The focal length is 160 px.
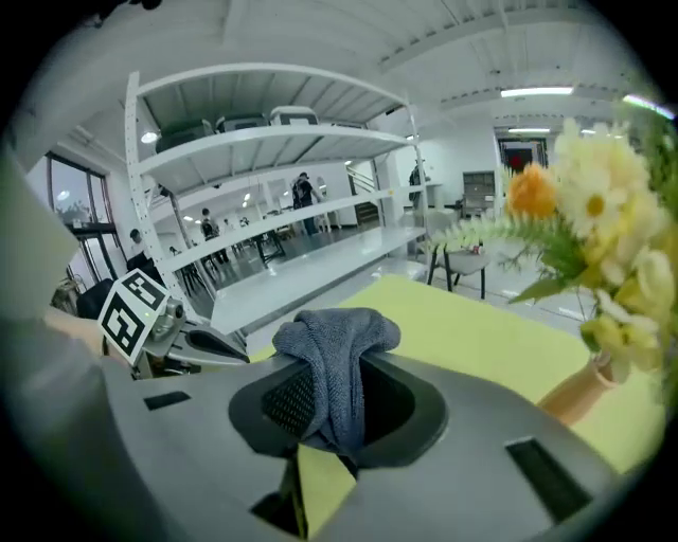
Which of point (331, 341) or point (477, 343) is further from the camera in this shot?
point (477, 343)

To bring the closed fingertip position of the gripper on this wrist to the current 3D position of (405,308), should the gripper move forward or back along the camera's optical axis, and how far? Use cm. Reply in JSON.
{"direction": "forward", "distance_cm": 27.0}

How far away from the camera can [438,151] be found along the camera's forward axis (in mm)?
3632

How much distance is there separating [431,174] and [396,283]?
5.374 metres

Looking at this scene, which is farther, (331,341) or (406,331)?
(406,331)

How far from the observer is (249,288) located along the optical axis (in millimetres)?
994

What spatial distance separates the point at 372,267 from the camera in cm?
200.6

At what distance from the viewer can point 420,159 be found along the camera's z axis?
1241 millimetres

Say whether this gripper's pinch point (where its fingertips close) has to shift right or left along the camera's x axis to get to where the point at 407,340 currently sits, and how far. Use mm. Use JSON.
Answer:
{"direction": "right", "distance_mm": 142}

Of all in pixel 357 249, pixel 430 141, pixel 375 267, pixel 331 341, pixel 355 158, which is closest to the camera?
pixel 331 341

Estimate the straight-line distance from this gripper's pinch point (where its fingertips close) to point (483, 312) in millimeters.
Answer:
377

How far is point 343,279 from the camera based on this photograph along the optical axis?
187.4 centimetres

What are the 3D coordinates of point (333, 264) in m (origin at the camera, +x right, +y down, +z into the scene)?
(-0.051, -0.044, 1.093)

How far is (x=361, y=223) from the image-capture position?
4244 mm

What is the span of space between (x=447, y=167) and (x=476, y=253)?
428.3cm

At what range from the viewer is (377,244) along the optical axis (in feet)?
4.351

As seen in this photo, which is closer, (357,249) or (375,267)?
(357,249)

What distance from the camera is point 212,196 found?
481.0cm

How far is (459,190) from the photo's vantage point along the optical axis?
3.706 m

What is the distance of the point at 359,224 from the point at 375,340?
420.8 cm

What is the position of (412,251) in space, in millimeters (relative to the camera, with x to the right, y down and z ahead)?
(1191, -316, 2505)

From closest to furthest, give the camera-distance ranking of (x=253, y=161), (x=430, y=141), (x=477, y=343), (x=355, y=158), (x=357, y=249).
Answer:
(x=477, y=343), (x=253, y=161), (x=357, y=249), (x=355, y=158), (x=430, y=141)

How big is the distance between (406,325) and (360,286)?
1.359 metres

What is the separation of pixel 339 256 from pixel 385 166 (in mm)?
1263

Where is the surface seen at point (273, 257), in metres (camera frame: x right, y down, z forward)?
(-1.441, -0.276, 3.304)

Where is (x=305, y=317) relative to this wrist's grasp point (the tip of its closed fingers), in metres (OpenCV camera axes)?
(-0.018, -0.020, 0.003)

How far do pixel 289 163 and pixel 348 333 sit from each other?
1.476m
